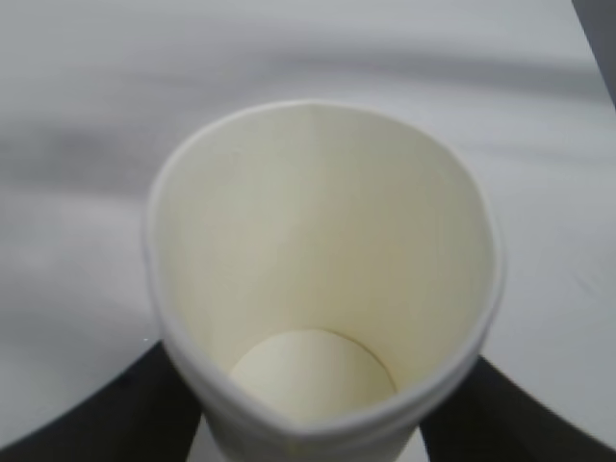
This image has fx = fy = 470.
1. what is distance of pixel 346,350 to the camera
150 mm
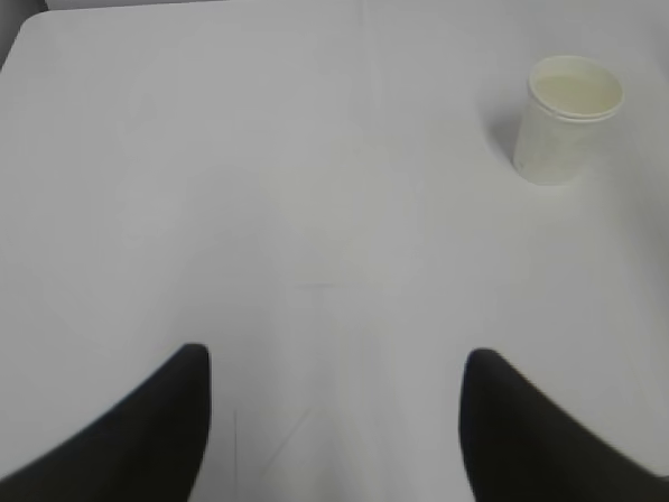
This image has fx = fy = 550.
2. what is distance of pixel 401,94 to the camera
546 mm
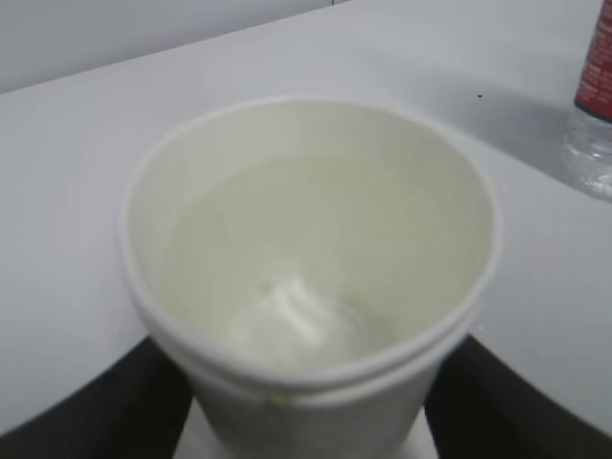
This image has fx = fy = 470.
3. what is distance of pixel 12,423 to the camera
154 mm
